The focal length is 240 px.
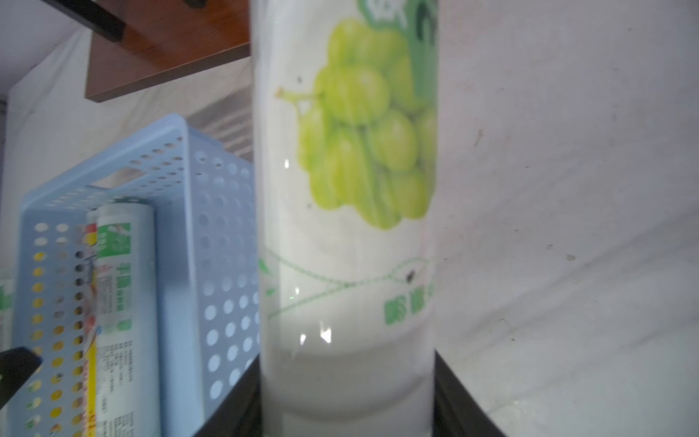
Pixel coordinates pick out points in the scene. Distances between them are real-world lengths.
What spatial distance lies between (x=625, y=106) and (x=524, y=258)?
10.2 centimetres

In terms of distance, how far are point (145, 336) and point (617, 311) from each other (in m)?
0.38

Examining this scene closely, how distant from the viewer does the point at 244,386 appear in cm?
7.2

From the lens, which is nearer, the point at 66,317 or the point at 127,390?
the point at 127,390

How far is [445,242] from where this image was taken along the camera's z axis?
6.91 inches

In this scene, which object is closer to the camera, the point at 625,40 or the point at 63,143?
the point at 625,40

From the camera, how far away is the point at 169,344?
26.9 centimetres

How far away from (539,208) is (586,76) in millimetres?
82

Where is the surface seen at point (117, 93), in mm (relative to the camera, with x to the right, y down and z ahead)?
(-331, -163, 354)

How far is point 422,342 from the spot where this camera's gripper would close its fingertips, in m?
0.09

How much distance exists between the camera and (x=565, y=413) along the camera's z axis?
14.3 cm

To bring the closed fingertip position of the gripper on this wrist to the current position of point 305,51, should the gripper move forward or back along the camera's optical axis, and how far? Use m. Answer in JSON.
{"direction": "back", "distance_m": 0.041}

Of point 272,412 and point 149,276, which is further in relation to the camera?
point 149,276

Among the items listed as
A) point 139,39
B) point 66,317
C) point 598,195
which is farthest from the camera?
point 139,39

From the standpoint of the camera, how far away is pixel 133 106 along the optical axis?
34.6cm

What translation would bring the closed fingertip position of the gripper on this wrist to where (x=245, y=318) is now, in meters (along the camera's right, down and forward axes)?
(-0.076, 0.023, 0.091)

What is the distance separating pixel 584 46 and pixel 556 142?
0.195ft

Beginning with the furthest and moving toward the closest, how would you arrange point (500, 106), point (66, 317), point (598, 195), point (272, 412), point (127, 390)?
point (66, 317) > point (127, 390) > point (500, 106) > point (598, 195) > point (272, 412)

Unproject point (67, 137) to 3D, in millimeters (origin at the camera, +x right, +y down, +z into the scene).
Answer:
(-473, -122, 416)

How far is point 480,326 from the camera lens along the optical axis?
16.3 centimetres

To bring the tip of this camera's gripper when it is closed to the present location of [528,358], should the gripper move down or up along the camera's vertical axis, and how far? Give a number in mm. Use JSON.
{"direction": "down", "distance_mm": 33}

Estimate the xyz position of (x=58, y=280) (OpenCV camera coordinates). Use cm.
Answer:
(-31.5, 6.8, 26.8)

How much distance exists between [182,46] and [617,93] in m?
0.40

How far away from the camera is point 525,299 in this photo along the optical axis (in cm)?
15.5

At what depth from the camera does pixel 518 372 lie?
15.3cm

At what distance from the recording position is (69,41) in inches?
17.54

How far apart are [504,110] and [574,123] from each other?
0.04m
